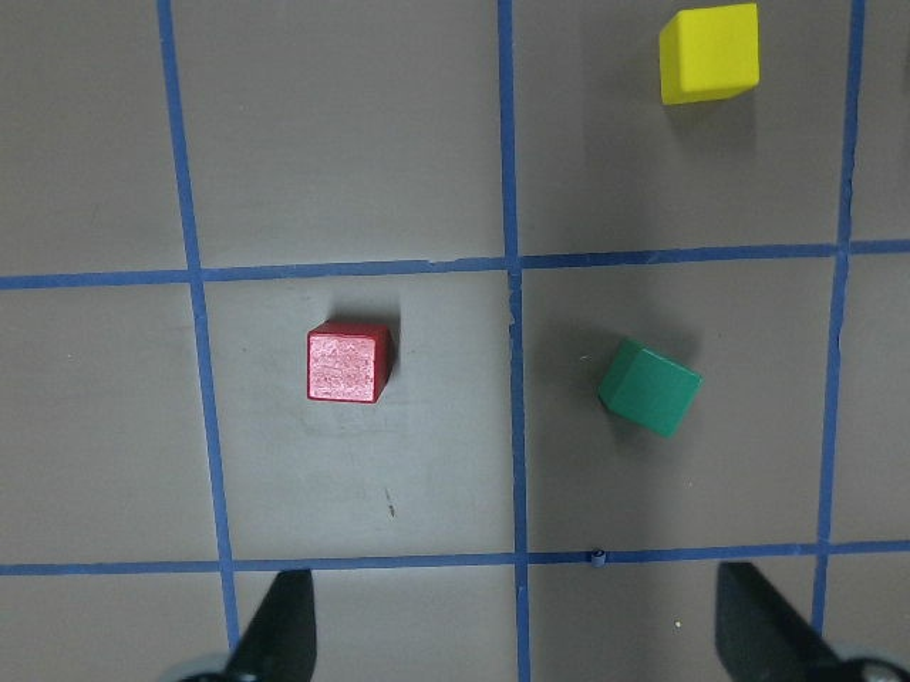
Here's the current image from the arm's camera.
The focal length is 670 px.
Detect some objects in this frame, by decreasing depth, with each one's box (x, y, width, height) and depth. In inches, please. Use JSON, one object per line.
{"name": "green block", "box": [599, 338, 103, 98], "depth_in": 18.7}
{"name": "red block", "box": [307, 321, 85, 83], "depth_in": 18.0}
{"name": "yellow block", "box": [660, 3, 99, 101], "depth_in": 16.6}

